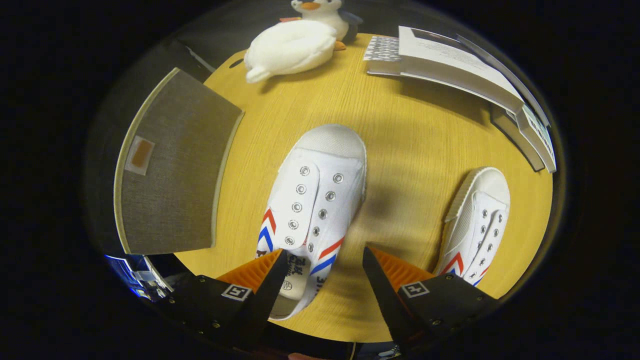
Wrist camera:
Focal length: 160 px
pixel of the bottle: No bottle in view.
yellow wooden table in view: Yes.
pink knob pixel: No pink knob visible.
